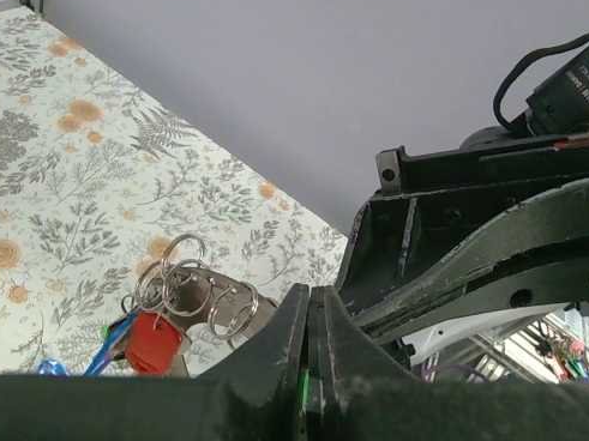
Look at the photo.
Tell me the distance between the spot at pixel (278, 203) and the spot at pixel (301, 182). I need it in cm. 8.3
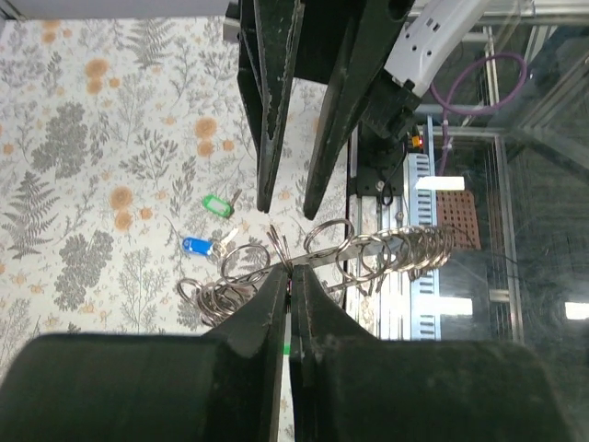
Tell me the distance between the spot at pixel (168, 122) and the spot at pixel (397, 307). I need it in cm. 48.3
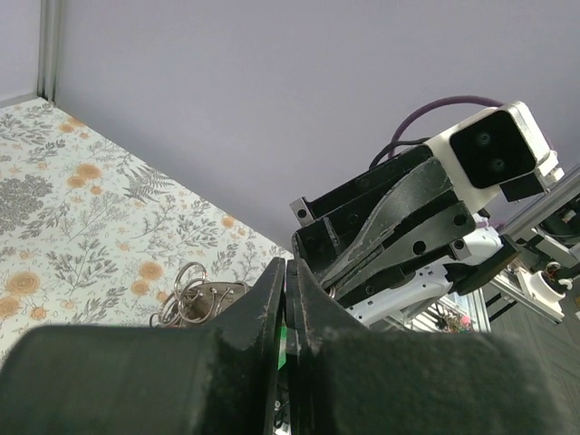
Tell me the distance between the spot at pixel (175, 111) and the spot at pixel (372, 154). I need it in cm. 44.0
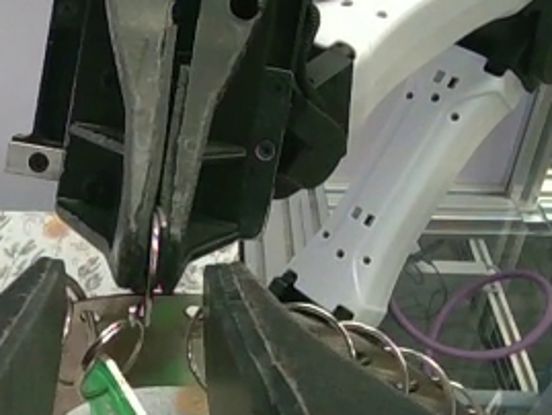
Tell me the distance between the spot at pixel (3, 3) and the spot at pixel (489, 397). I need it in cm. 56.0
